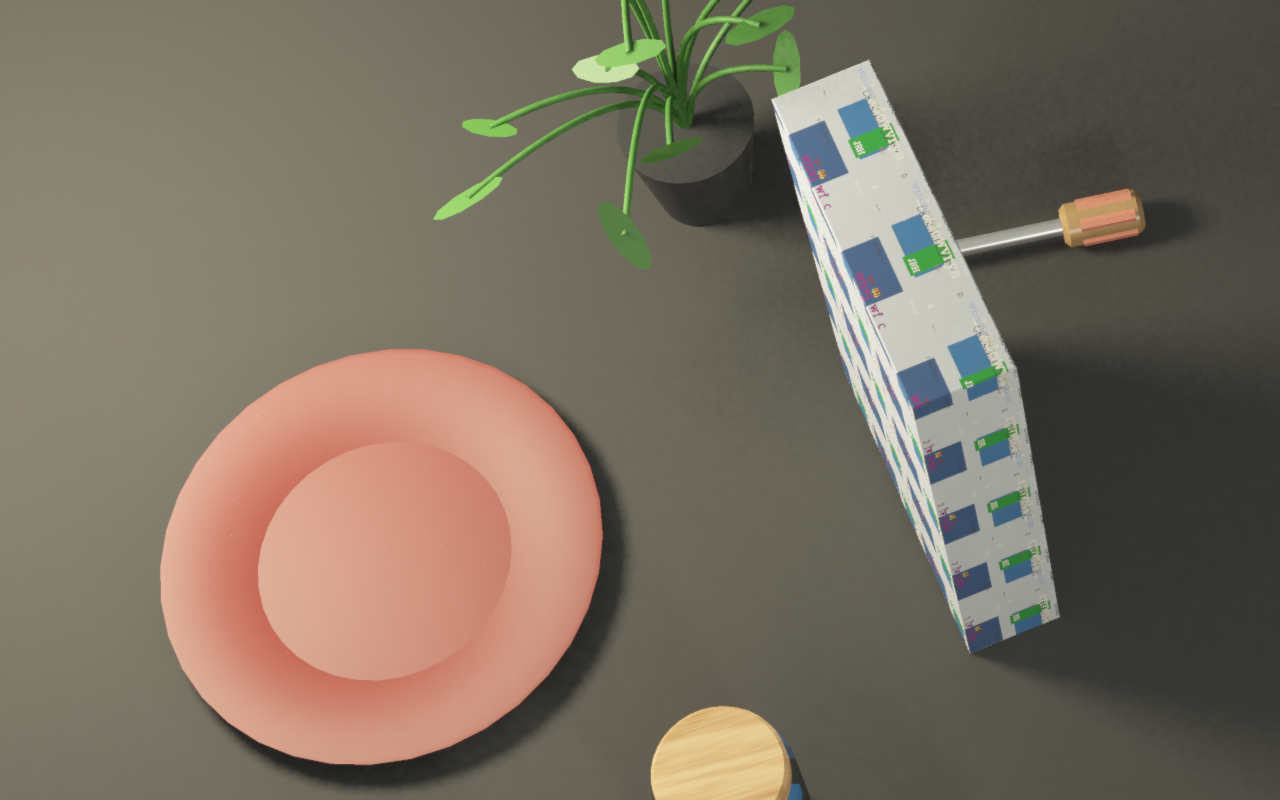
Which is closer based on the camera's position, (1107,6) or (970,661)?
(970,661)

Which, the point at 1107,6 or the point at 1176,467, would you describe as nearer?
the point at 1176,467

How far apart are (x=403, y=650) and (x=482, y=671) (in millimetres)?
51

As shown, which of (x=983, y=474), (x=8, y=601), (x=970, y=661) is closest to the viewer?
(x=983, y=474)

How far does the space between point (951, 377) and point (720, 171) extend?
37.7 cm

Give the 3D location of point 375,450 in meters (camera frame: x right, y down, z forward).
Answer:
(-0.154, 0.029, 2.013)

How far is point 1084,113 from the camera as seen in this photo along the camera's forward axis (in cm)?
203.5

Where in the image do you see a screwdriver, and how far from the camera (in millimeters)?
(1072, 224), 1976 millimeters

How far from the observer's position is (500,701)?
6.286 feet

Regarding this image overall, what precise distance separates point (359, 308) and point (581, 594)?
246mm

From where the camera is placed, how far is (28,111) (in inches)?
85.38

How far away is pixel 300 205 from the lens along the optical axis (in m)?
2.102

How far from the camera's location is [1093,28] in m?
2.060

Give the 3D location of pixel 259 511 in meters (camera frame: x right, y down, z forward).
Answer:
(-0.220, 0.065, 2.005)

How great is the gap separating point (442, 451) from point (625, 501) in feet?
0.373

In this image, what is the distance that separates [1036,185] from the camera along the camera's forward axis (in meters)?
2.019

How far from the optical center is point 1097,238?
1980 mm

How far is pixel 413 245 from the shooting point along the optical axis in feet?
6.809
